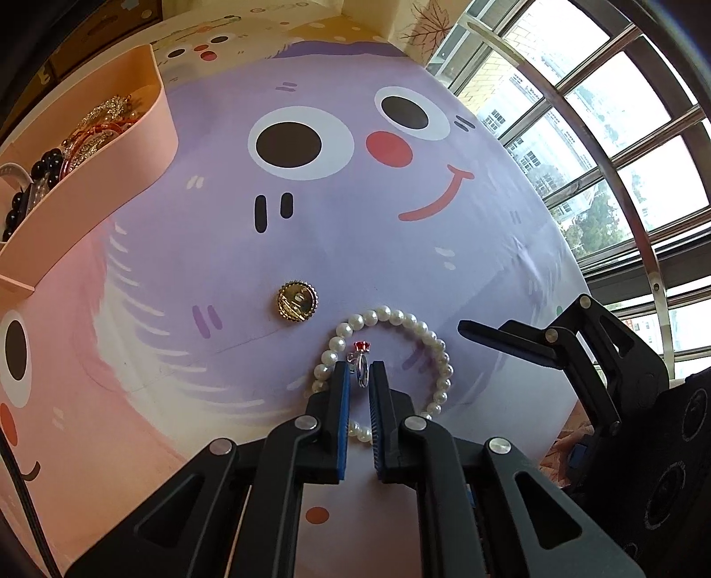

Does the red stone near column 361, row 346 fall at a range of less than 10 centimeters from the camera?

no

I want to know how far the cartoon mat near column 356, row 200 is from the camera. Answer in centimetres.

15.0 centimeters

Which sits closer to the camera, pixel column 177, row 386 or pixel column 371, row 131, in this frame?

pixel column 177, row 386

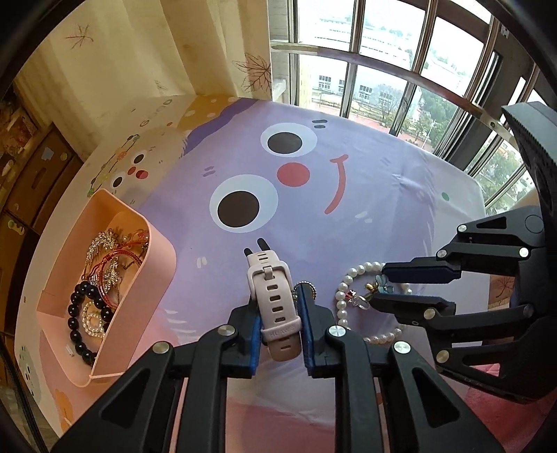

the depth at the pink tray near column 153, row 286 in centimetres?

15.2 centimeters

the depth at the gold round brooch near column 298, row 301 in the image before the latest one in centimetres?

12.6 centimeters

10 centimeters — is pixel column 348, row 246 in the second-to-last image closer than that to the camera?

no

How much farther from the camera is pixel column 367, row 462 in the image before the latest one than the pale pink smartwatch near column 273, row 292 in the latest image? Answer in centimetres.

2.6 centimeters

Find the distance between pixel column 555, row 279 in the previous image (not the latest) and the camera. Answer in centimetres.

19.1 centimeters

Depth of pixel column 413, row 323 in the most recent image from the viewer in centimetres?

10.3 centimeters

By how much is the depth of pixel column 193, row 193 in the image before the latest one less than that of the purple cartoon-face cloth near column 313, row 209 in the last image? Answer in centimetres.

7.4 centimeters

